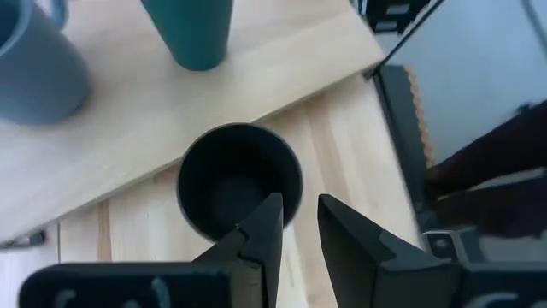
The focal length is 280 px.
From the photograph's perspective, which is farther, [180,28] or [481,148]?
[481,148]

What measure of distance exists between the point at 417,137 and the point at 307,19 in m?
1.119

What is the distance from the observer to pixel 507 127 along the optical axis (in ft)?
2.545

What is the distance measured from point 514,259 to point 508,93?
2.678 feet

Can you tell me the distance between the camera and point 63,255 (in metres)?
0.255

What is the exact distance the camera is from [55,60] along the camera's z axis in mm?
195

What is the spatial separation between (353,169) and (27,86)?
11.66 inches

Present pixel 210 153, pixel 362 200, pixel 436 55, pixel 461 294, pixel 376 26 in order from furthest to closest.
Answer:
pixel 436 55 → pixel 376 26 → pixel 362 200 → pixel 210 153 → pixel 461 294

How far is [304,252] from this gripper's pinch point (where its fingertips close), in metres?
0.196

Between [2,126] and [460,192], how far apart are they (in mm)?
1181

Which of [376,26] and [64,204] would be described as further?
[376,26]

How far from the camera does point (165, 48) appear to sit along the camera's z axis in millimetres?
275

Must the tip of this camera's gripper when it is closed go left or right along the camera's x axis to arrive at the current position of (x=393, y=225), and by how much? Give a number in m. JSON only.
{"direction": "right", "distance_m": 0.121}

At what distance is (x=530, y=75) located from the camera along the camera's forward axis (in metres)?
1.441

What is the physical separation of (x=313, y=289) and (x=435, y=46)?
4.992ft

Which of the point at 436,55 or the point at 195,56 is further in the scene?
the point at 436,55

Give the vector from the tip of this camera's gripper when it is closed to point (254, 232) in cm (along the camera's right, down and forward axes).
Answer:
(-1.6, 0.0, -3.8)

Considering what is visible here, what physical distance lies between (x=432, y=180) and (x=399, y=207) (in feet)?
2.970

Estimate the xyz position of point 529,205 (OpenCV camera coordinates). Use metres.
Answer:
(0.650, 0.125, 0.701)

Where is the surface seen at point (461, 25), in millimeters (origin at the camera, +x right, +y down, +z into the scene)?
(989, -702, 1460)

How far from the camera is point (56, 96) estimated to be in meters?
0.212

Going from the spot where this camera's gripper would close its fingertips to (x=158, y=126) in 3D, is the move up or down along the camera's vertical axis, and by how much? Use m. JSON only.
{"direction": "up", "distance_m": 0.047}

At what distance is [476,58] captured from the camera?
1.420m

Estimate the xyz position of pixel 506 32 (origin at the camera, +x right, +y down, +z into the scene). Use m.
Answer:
(1.261, -0.682, 1.498)

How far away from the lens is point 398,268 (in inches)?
2.09

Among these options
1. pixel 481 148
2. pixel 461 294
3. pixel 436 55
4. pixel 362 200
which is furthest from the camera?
pixel 436 55

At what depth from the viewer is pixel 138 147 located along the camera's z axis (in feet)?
0.807
